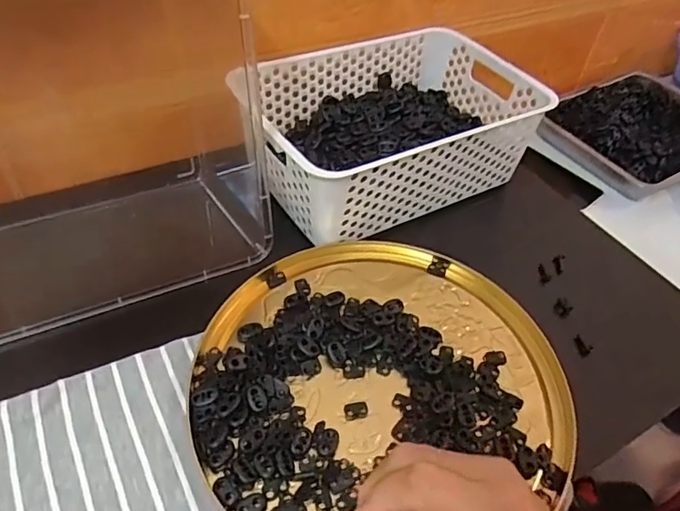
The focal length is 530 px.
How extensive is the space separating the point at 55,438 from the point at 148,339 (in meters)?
0.152

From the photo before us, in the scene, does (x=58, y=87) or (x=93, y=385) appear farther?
(x=58, y=87)

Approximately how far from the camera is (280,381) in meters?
0.419

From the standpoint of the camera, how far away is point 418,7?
67.8cm

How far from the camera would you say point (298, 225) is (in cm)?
54.8

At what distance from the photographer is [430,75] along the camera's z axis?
27.32 inches

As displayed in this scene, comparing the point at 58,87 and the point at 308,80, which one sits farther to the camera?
the point at 308,80

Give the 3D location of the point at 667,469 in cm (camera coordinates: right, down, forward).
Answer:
(71.0, 46.3, 114.5)

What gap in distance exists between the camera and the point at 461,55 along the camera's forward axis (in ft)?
2.168

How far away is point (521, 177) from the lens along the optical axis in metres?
0.635

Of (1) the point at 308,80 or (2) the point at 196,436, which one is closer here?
(2) the point at 196,436

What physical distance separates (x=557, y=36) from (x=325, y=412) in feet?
2.875

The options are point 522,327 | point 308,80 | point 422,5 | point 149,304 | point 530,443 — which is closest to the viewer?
point 530,443

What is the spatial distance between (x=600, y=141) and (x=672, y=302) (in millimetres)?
379

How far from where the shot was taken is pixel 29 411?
39.4 cm

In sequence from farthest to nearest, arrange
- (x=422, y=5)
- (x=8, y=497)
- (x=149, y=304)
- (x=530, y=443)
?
(x=422, y=5) > (x=149, y=304) > (x=530, y=443) > (x=8, y=497)

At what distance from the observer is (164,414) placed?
0.403 meters

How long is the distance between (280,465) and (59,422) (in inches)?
6.70

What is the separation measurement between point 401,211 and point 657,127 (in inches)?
25.93

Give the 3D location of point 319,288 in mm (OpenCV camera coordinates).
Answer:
(-19, 31, 495)

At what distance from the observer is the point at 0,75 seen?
0.487 m

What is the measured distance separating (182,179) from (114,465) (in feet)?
1.035

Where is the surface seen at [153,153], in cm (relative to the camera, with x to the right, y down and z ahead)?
(-20.6, -11.3, 58.4)
